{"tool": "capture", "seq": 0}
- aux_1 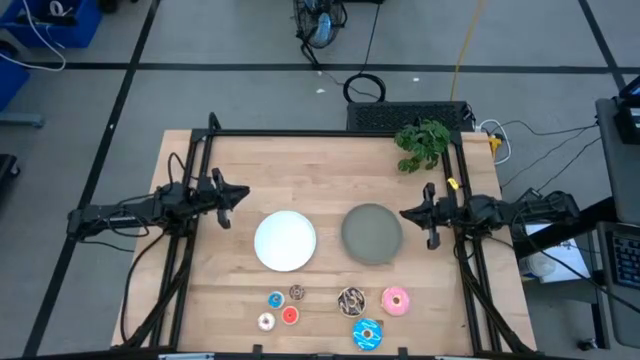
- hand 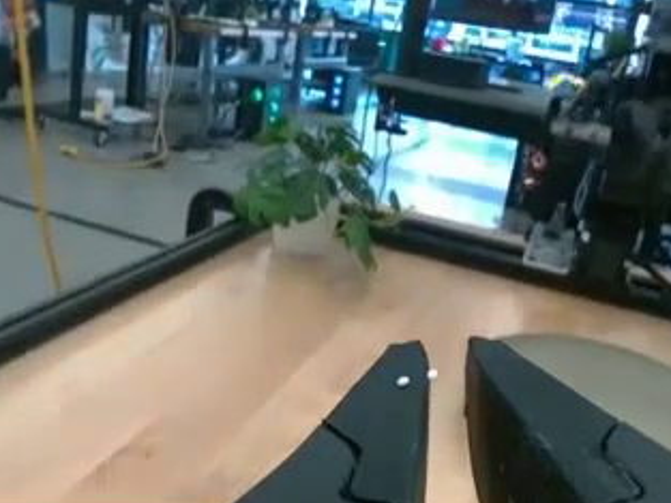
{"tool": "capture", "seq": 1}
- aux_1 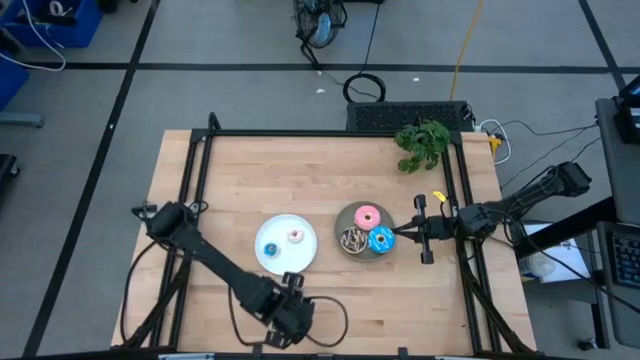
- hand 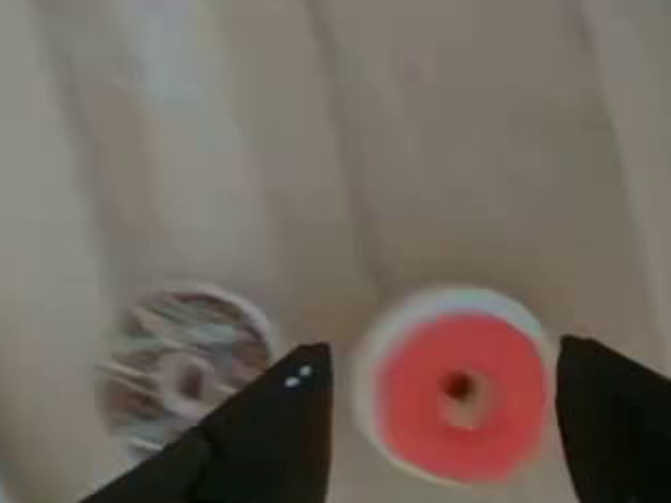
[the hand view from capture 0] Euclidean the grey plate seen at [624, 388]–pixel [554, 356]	5.5cm
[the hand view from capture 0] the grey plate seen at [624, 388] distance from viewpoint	50.3cm
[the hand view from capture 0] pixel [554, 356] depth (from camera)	52.1cm
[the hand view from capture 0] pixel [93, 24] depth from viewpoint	422.5cm
